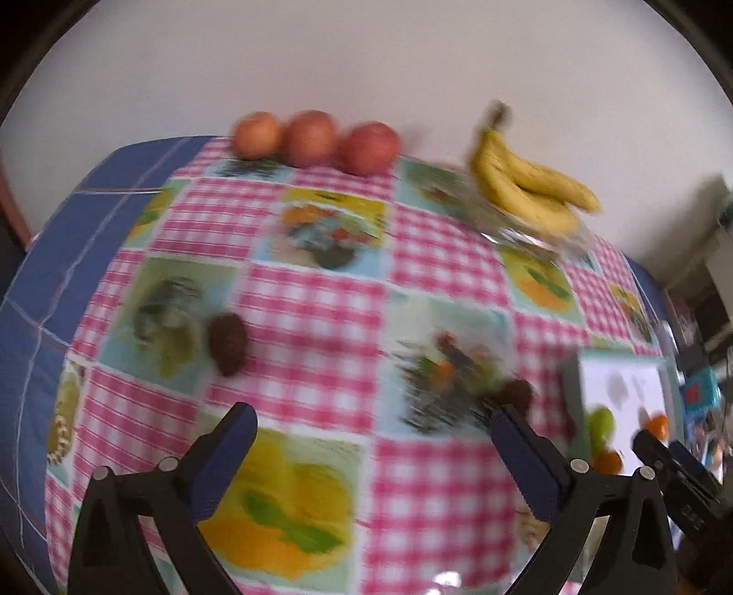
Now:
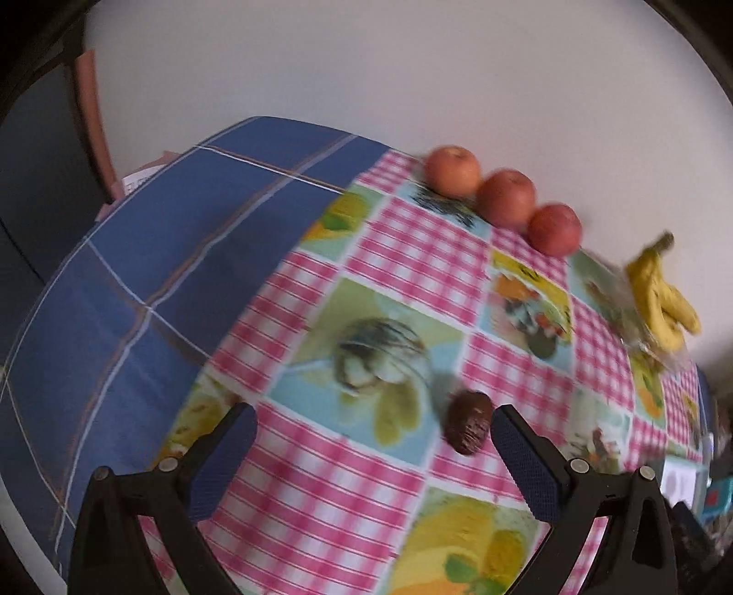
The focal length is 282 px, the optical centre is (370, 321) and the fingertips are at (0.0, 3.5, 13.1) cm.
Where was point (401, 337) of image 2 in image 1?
[182, 288]
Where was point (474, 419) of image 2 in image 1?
[223, 342]
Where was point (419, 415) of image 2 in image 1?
[194, 349]
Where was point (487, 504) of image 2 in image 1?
[273, 432]
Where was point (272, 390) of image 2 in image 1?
[100, 356]
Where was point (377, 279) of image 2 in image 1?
[170, 249]
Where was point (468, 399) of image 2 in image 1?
[218, 325]
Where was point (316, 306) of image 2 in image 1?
[128, 286]
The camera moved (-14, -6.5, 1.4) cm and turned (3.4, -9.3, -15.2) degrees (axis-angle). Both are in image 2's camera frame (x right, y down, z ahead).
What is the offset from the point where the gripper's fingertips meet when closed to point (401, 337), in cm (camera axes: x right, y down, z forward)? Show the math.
In image 1: (182, 288)
Lens distortion: too large to triangulate
Estimated depth ≈ 21.4 cm
Right of the camera = (x - centre x) * depth / focal length = (401 - 370) * 21.4 / 282 = 2.4 cm
Down from the camera = (y - centre y) * depth / focal length = (337 - 321) * 21.4 / 282 = 1.2 cm
From the fingertips = (right, down, depth) - fingertips = (2.4, 1.2, 21.4) - (0.0, 3.5, 13.1) = (2.4, -2.3, 8.3) cm
Between the fingers? no
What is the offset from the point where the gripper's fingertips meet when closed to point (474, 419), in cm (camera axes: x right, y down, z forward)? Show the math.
In image 1: (223, 342)
Lens distortion: too large to triangulate
Estimated depth ≈ 16.4 cm
Right of the camera ≈ 6.6 cm
Down from the camera ≈ 6.2 cm
From the fingertips = (right, down, depth) - fingertips = (6.6, 6.2, 16.4) - (0.0, 3.5, 13.1) = (6.6, 2.7, 3.3) cm
Between the fingers? no
